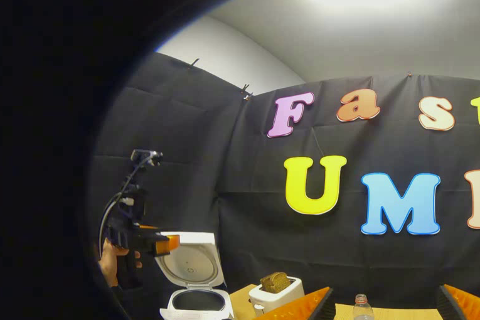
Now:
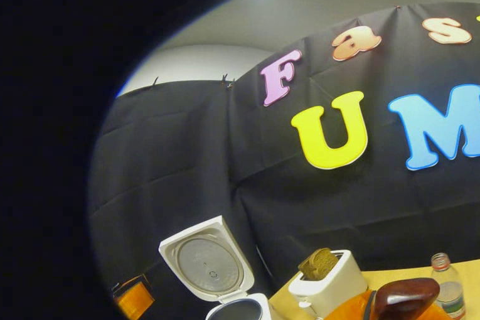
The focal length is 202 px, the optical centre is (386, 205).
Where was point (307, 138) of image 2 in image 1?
[291, 181]
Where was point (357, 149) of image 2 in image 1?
[327, 205]
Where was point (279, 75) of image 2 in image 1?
[289, 113]
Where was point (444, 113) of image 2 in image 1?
[402, 195]
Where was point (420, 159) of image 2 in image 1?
[372, 227]
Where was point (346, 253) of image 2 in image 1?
[298, 280]
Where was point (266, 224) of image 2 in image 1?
[235, 238]
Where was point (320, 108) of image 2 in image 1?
[310, 161]
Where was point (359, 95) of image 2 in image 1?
[343, 160]
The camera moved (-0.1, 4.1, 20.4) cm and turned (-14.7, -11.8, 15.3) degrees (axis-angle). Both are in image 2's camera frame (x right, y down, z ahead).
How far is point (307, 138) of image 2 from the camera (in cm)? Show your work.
Match in image 1: (291, 181)
Lens distortion: too large to triangulate
Estimated depth ≈ 71.7 cm
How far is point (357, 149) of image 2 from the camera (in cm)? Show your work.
Match in image 1: (327, 205)
Lens distortion: too large to triangulate
Estimated depth ≈ 69.2 cm
